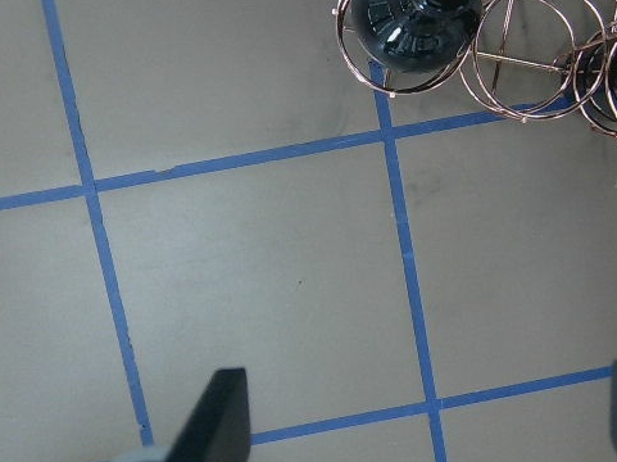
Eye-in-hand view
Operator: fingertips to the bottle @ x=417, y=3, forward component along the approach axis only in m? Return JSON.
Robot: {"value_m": 0.082}
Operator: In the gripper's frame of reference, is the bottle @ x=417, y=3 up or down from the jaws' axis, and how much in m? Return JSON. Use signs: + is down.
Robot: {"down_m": -0.109}
